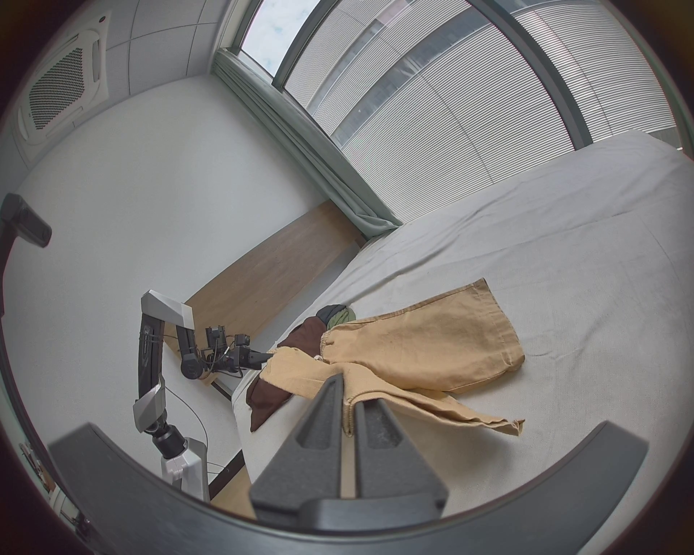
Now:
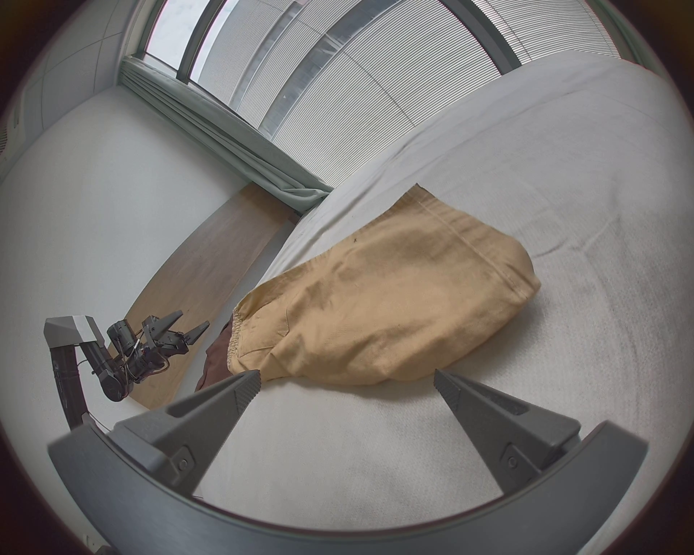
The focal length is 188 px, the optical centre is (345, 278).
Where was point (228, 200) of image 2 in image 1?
[307, 212]
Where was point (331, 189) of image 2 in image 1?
[400, 223]
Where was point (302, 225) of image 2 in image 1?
[370, 252]
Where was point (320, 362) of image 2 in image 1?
[408, 380]
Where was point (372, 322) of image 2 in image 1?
[445, 366]
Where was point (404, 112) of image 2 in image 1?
[480, 169]
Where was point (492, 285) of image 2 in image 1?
[504, 365]
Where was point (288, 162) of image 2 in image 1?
[367, 190]
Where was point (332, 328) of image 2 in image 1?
[419, 363]
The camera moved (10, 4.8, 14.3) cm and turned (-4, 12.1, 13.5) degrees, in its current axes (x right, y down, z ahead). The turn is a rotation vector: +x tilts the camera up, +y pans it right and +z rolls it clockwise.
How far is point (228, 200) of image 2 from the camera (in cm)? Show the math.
Match in image 1: (307, 212)
Lens distortion: too large to triangulate
Depth ≈ 104.8 cm
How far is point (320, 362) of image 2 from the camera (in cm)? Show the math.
Match in image 1: (408, 380)
Lens distortion: too large to triangulate
Depth ≈ 16.6 cm
